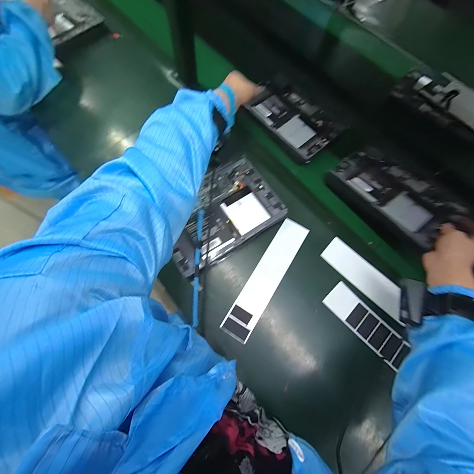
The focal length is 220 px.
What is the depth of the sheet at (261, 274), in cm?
45.4
